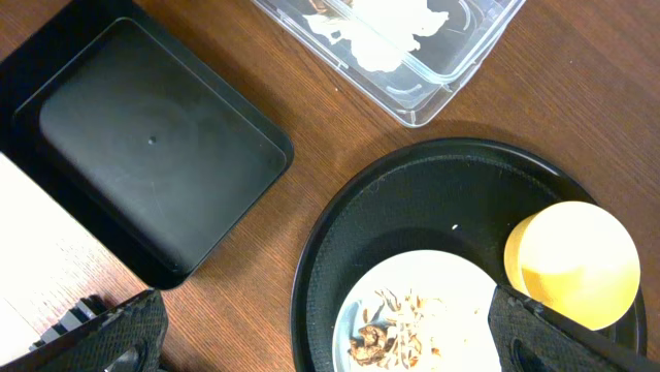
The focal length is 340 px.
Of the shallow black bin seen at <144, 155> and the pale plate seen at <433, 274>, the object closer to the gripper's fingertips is the pale plate.
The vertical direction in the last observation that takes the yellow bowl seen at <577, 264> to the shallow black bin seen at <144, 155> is up.
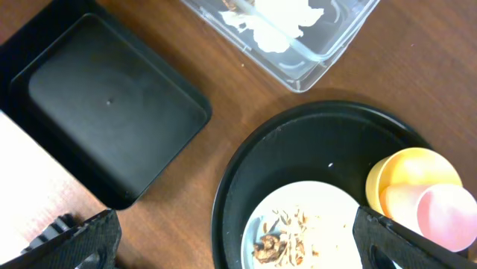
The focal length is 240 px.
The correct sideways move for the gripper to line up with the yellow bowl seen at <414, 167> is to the right.
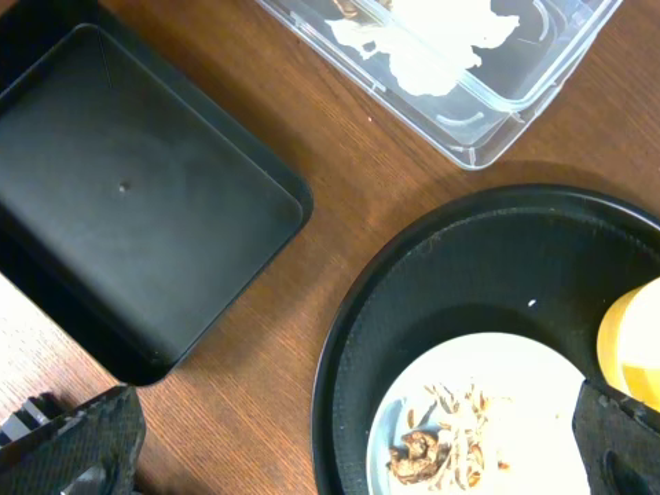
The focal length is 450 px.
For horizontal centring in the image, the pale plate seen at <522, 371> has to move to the left.
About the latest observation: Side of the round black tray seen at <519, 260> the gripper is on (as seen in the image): left
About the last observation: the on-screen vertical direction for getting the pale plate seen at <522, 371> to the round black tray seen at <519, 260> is up
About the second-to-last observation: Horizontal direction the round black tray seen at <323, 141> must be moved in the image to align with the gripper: left.
